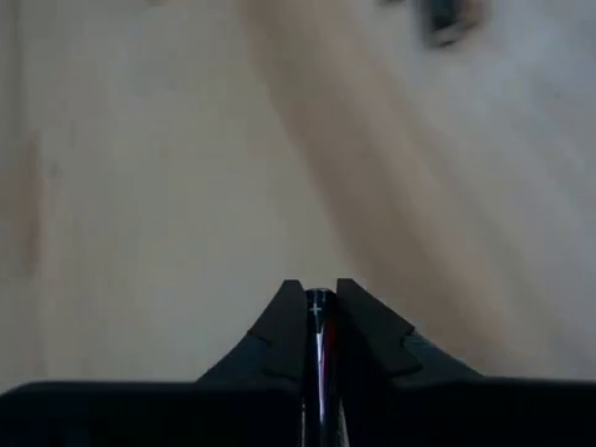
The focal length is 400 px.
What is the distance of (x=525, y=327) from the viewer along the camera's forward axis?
0.443ft

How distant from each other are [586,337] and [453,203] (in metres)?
0.060

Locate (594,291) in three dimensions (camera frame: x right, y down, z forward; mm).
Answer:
(98, 23, 141)

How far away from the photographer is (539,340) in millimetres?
133

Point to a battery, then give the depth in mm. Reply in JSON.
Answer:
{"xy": [318, 325], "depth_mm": 92}

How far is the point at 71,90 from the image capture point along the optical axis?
0.188 m

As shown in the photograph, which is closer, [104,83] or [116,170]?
[116,170]

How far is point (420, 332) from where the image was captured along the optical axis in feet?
0.440

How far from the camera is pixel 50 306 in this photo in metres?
0.137

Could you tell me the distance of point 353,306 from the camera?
0.288 ft

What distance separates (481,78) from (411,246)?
9.3cm

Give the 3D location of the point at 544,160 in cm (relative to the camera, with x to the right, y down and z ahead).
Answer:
(9.7, -2.5, 16.6)

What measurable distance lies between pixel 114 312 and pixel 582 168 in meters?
0.184

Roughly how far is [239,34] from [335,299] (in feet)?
0.538

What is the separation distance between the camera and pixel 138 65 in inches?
7.69

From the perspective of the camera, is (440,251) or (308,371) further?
(440,251)

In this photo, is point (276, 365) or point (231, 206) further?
point (231, 206)

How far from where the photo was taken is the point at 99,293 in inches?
5.49
